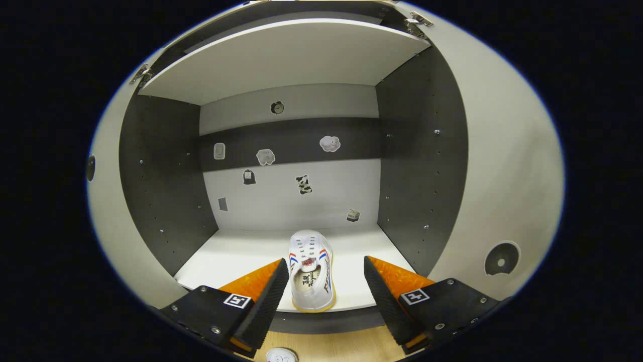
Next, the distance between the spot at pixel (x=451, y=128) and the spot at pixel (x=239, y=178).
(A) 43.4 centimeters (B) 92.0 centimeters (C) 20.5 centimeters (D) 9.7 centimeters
(A) 43.4 centimeters
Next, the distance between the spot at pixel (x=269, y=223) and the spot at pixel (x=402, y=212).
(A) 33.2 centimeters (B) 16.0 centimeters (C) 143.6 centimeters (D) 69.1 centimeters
(A) 33.2 centimeters
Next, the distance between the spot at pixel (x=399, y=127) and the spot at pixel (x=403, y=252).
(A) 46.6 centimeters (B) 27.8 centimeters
(B) 27.8 centimeters
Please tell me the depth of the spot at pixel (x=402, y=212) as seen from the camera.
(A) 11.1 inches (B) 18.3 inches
(A) 11.1 inches
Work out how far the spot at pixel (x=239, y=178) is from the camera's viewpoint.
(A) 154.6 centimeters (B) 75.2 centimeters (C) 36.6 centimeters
(C) 36.6 centimeters
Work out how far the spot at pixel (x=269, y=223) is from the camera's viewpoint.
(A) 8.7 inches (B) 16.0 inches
(B) 16.0 inches
